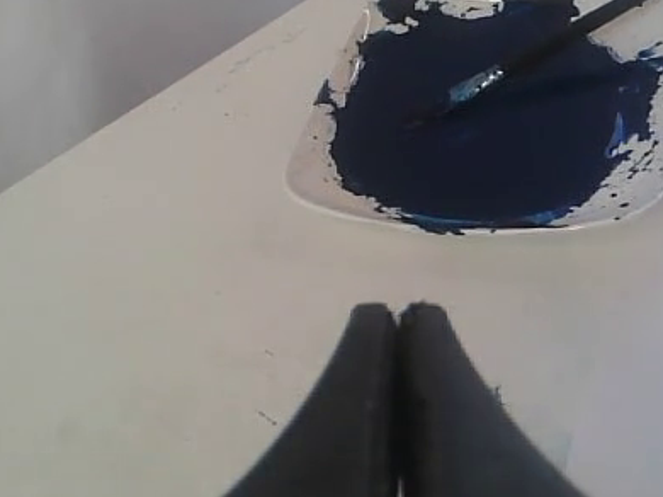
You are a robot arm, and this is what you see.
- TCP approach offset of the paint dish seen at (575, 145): 365 mm.
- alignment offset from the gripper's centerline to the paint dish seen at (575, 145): Right 112 mm and down 105 mm.
